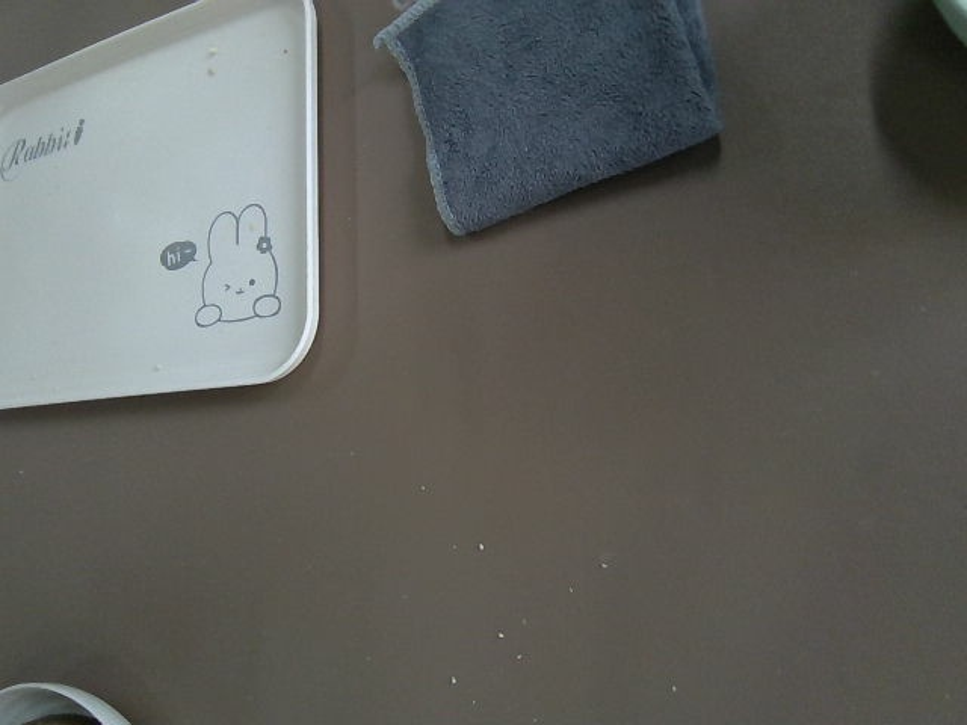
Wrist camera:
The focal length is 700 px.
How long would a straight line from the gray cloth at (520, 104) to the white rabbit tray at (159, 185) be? 0.233 metres
